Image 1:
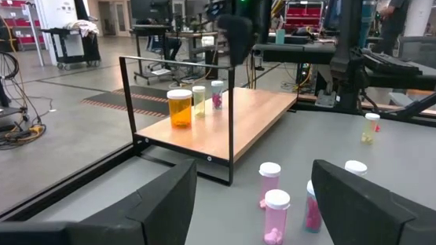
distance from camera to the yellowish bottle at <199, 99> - 53 cm
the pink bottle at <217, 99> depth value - 58 cm
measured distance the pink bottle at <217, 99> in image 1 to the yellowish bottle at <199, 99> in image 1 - 6 cm
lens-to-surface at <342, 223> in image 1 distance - 8 cm
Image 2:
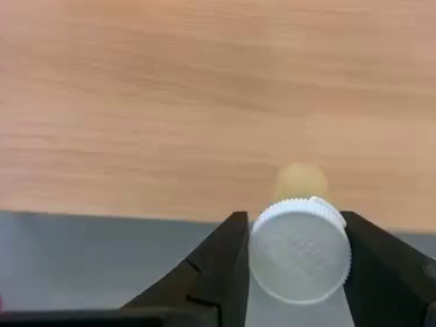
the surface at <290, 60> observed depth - 17 cm
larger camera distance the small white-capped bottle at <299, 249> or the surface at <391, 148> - the surface at <391, 148>
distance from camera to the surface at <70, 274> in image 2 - 24 cm
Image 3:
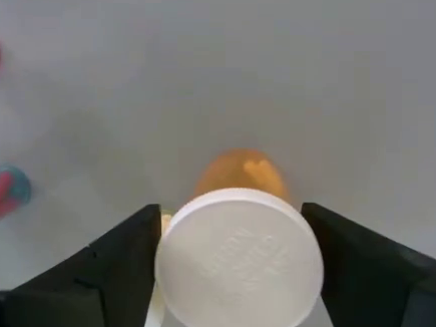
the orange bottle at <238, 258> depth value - 8 cm
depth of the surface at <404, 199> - 15 cm
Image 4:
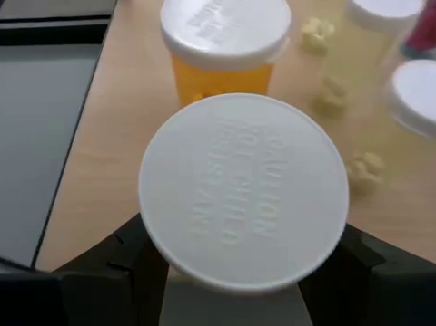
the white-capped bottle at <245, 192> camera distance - 6 cm
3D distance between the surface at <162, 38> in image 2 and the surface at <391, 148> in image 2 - 12 cm
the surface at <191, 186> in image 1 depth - 9 cm
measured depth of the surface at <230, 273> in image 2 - 7 cm
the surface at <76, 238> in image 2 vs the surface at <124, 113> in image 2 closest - the surface at <124, 113> in image 2
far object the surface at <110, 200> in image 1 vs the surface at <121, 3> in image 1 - the surface at <121, 3> in image 1
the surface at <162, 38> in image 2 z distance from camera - 18 cm
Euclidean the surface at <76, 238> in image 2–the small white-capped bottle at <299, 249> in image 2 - 19 cm
